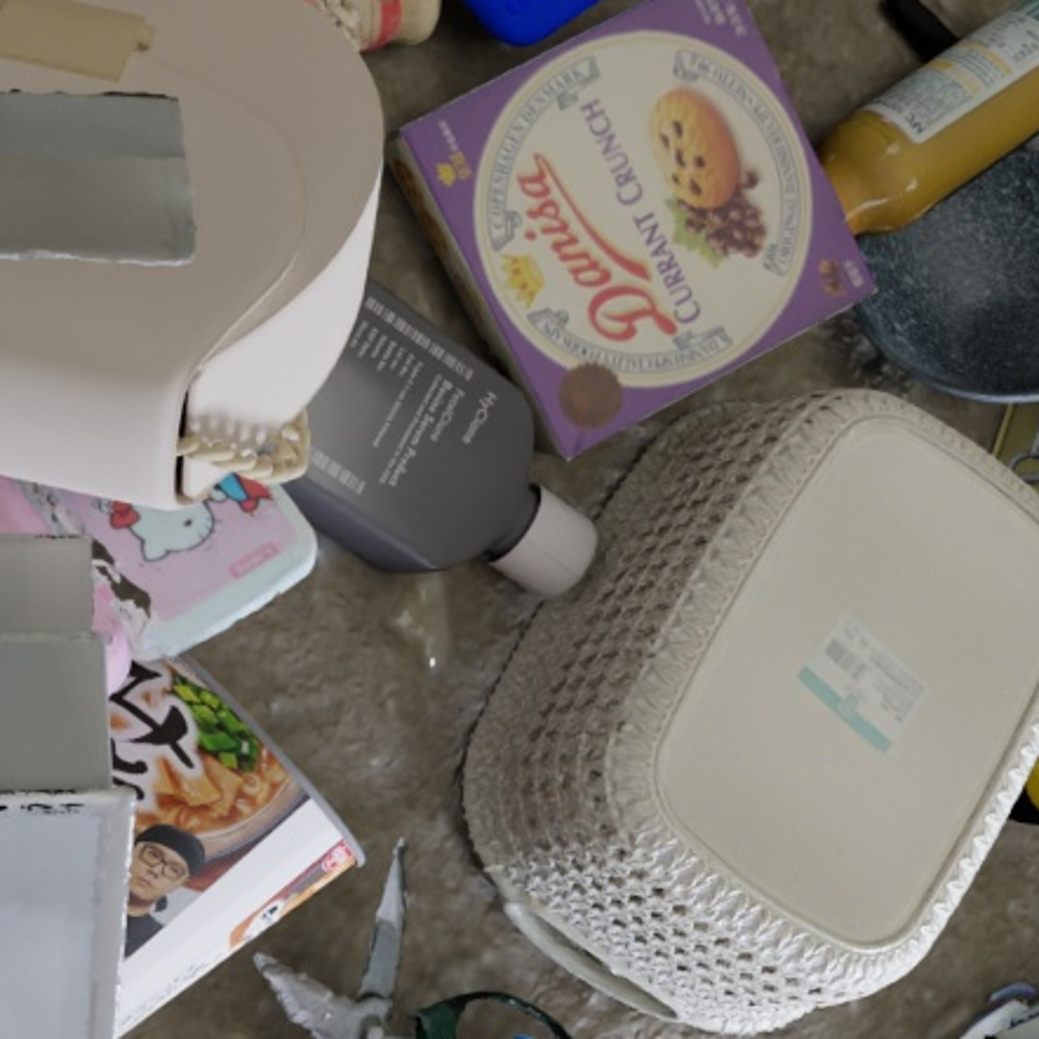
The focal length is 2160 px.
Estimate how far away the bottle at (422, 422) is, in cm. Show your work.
Endpoints: (317, 392), (587, 572)
Real size: about 12.2 cm
Apparent size = sqrt((587 - 317)^2 + (572 - 392)^2) = 324 px
Distance = focal length * real size / apparent size = 2160 * 12.2 / 324 = 81.3 cm
